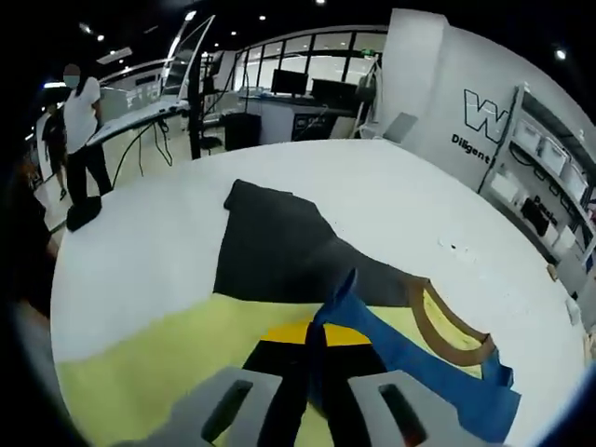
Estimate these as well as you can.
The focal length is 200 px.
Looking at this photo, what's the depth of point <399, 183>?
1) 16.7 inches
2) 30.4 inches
1
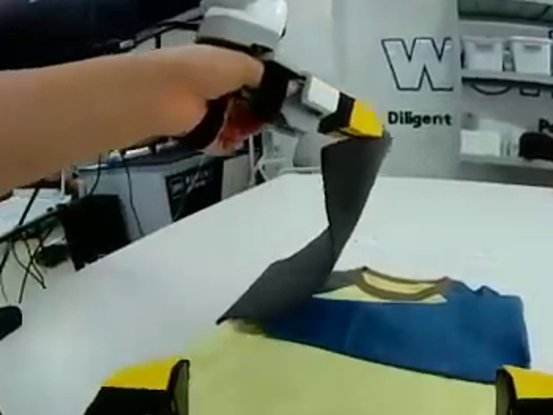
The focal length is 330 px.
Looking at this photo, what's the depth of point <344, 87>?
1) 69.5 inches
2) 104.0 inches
2
